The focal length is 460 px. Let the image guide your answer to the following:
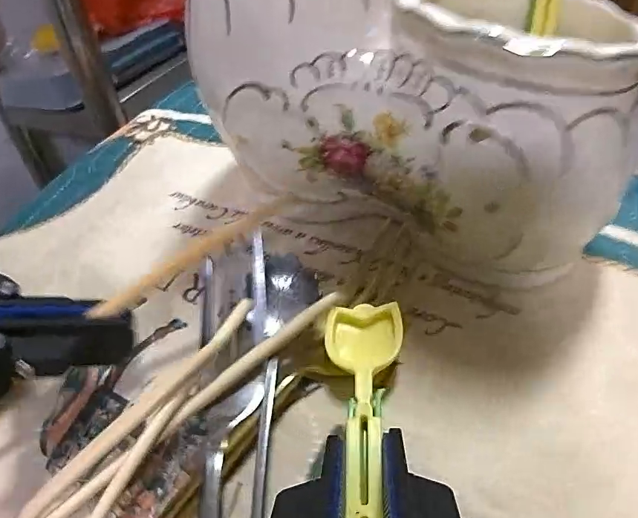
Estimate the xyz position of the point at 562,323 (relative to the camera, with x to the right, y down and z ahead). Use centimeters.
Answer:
(8.9, 2.1, 15.0)

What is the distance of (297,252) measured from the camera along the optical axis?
190mm

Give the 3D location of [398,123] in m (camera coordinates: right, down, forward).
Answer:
(0.023, -0.042, 0.135)

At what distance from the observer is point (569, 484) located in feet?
0.362

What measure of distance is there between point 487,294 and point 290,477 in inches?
3.82

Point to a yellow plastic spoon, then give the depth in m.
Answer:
[363, 339], 0.141 m

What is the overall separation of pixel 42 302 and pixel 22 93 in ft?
1.784

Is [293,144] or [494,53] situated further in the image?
[293,144]

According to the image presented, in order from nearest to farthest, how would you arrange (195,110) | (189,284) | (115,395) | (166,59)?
(115,395) < (189,284) < (195,110) < (166,59)

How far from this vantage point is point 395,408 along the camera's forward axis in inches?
5.44

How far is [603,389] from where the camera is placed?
0.424 feet

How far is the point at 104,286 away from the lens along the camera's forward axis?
0.195m

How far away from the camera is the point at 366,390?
5.00 inches

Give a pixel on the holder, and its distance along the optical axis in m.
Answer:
(425, 142), 0.130 m

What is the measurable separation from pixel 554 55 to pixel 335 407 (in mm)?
122

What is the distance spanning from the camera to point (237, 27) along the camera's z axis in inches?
5.27

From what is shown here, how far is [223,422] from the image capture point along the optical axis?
13.7 cm

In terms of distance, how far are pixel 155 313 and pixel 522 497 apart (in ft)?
0.498

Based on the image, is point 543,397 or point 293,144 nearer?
point 543,397
